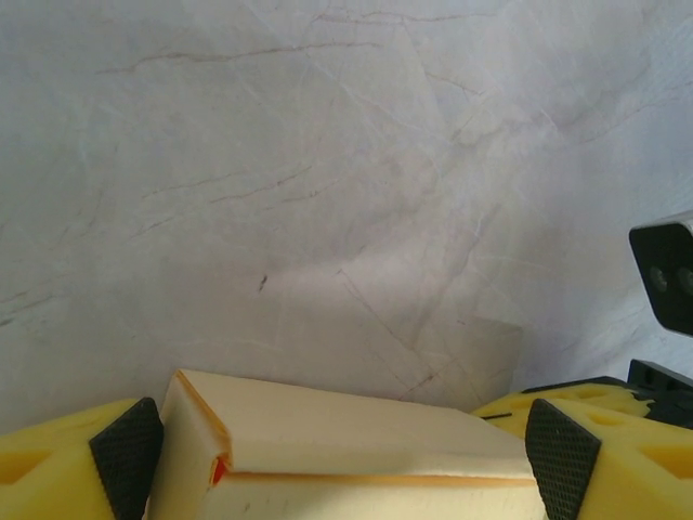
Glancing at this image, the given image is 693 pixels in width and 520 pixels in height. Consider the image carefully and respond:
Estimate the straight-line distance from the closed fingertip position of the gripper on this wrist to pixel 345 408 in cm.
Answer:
1.8

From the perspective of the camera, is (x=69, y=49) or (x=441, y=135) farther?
(x=441, y=135)

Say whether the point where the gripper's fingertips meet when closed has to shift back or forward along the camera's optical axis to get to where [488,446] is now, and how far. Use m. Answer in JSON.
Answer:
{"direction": "forward", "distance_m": 0.022}

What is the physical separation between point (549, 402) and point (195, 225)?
8.5cm

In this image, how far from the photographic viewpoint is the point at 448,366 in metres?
0.158

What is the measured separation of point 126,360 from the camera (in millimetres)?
94

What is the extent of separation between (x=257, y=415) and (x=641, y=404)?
0.130 meters

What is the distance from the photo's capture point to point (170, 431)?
0.295 ft

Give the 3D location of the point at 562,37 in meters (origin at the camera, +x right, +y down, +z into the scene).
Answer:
(0.090, -0.091, 0.171)

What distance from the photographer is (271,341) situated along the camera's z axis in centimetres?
11.4

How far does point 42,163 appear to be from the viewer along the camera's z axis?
0.080 metres

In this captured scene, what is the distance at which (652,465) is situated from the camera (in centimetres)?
6.2

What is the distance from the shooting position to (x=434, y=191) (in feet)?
0.463

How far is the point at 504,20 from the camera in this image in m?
0.149

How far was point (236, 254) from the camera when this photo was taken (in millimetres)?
105

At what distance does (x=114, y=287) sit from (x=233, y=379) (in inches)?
1.40

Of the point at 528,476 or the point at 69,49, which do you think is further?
the point at 528,476

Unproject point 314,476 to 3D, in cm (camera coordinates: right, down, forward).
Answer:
(-0.5, 3.9, 7.7)

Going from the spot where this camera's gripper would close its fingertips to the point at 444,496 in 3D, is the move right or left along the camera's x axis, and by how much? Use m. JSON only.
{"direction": "right", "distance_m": 0.023}

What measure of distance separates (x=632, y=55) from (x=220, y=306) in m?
0.229

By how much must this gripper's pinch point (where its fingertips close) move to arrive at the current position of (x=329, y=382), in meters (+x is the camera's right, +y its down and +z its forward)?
(-0.004, 0.001, 0.034)

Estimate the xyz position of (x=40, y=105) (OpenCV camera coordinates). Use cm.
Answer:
(-5.6, -2.9, 7.9)

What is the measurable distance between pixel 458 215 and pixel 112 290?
4.33 inches

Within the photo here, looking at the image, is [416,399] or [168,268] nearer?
[168,268]

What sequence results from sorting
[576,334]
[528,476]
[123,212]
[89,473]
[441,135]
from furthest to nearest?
[576,334] → [441,135] → [528,476] → [123,212] → [89,473]

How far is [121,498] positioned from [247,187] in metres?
0.070

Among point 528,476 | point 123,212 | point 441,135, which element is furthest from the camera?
point 441,135
